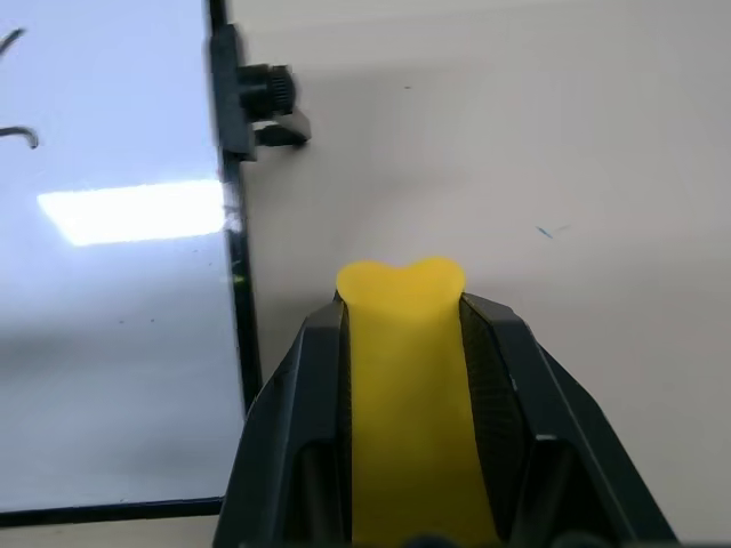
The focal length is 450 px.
The camera sees the small knob at pixel 275,83 at a depth of 11.6 cm.
Along the camera's viewing axis, the yellow eraser at pixel 402,377 is 8.9 cm out.
The real-world distance between the small knob at pixel 275,83 and the yellow eraser at pixel 402,377 is approximately 8.1 cm.
From the viewpoint of this photo, pixel 496,380 is 7.1 cm away.
